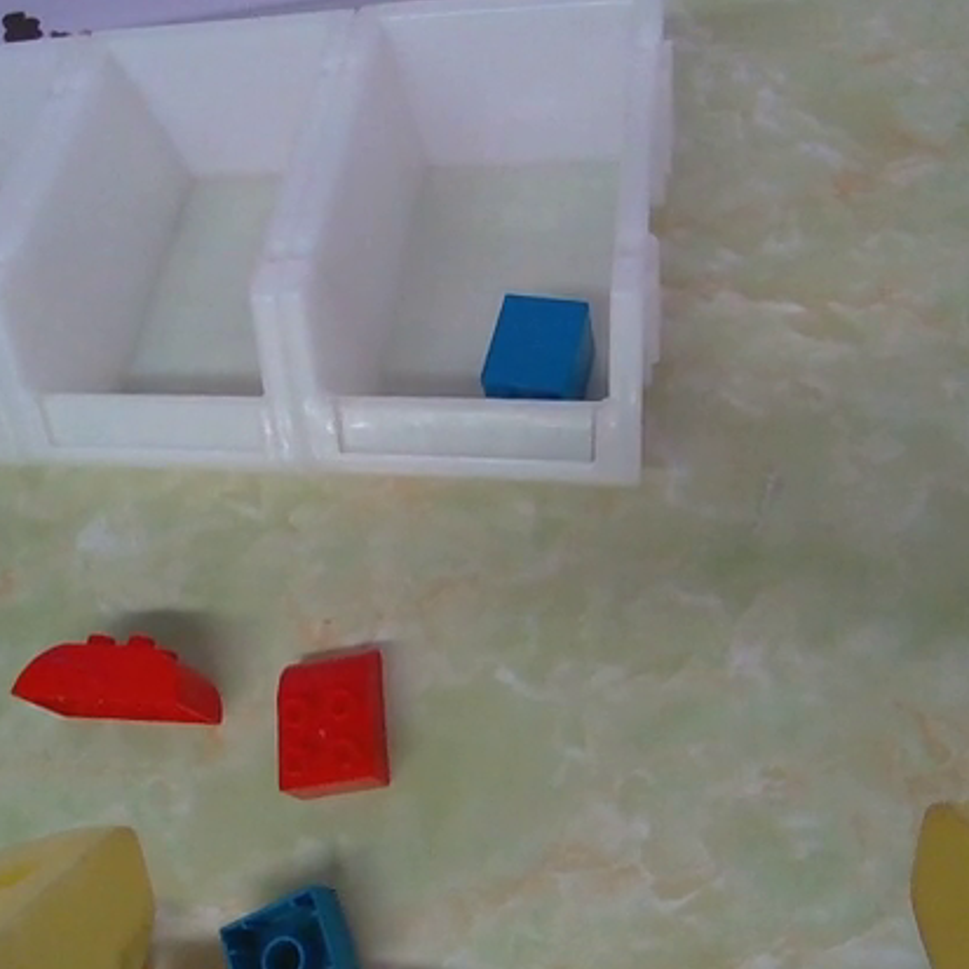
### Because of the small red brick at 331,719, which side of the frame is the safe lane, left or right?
right

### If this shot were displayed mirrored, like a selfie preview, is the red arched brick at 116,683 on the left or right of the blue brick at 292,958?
right

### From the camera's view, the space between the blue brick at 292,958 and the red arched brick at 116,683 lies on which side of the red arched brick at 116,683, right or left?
right

